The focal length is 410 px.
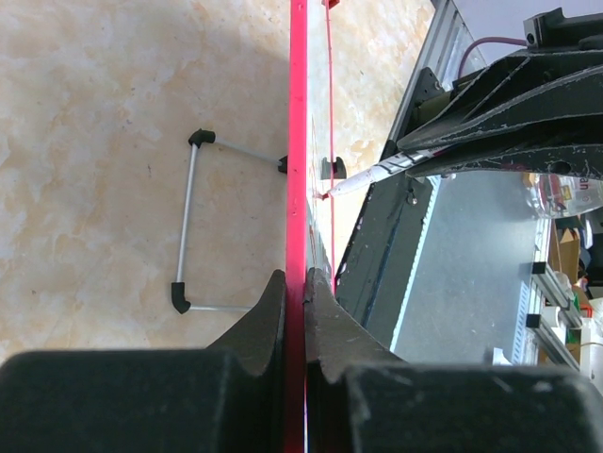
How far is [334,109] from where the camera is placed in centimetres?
49.4

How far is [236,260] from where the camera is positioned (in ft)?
1.218

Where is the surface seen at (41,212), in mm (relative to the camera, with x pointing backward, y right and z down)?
(-269, -174, -9)

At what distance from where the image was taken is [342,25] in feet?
1.729

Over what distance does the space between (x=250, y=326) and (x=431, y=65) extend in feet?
2.273

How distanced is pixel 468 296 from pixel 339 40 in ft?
1.440

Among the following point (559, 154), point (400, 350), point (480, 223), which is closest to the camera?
point (559, 154)

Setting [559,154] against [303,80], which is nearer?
[303,80]

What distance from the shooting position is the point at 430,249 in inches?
23.62

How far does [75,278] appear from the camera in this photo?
27.9 centimetres

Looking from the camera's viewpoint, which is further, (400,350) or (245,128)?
(400,350)

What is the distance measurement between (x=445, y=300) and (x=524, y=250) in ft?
1.180

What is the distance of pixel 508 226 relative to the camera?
814mm

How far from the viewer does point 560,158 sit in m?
0.194

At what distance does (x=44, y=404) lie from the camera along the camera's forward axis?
0.031 m

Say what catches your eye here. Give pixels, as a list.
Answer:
- wire leg (184,230)

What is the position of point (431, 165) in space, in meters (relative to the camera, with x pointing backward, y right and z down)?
(-0.231, 0.074, -0.035)

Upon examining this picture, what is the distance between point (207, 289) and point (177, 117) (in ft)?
0.489
